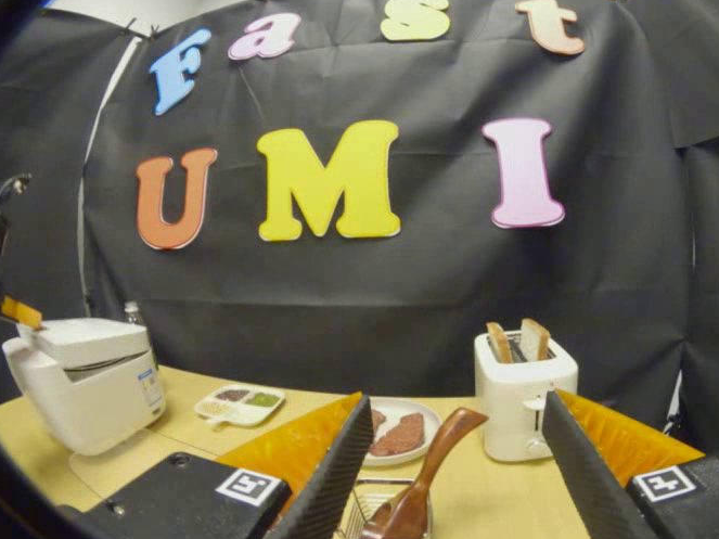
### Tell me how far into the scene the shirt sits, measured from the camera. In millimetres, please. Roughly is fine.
I don't see any shirt in this image.

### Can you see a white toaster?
Yes

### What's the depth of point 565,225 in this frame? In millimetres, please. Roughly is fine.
674 millimetres

